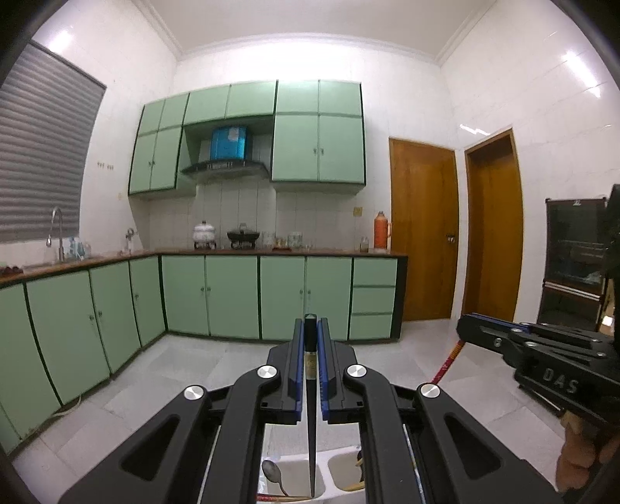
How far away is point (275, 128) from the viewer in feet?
5.835

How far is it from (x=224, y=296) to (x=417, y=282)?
6.438 feet

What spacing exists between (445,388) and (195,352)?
6.014 feet

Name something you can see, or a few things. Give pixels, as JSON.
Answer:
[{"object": "spoon", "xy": [273, 474]}, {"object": "black chopstick", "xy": [310, 427]}, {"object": "white holder", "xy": [329, 471]}]

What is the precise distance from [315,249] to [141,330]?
160.4 cm

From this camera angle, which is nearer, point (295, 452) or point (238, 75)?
point (295, 452)

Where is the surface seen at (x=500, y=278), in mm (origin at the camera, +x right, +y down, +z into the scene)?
(1961, 156, 1869)

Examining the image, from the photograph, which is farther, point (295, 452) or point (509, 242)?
point (509, 242)

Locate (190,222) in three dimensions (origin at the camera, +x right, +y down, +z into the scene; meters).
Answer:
(-1.277, -0.443, 2.292)

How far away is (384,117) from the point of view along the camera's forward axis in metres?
2.191

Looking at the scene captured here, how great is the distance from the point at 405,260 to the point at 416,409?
191.4cm

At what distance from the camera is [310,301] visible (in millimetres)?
1860

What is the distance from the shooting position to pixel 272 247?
1.954 metres

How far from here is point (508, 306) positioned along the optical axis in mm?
1697

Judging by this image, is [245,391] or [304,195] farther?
[304,195]

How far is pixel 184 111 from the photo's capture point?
1.729 metres

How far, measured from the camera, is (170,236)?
230.1cm

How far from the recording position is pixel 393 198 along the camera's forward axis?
7.558ft
